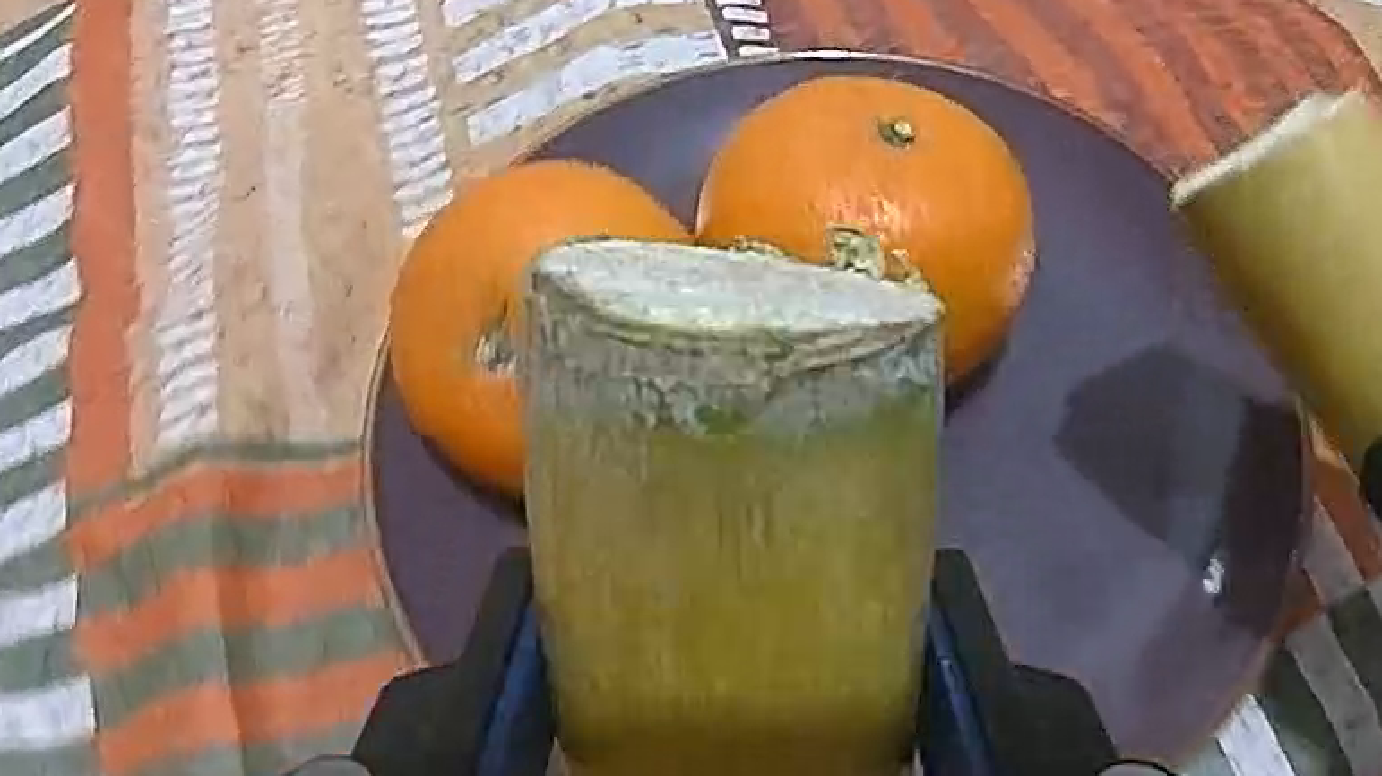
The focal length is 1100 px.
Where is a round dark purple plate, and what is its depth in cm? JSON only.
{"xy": [1167, 474], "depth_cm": 22.0}
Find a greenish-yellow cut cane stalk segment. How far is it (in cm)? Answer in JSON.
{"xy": [728, 671], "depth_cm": 8.8}
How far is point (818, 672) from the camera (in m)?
0.089
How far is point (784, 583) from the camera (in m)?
0.085
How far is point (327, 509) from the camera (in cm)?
22.0
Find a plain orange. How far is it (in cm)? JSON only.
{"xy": [866, 205], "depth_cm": 20.1}
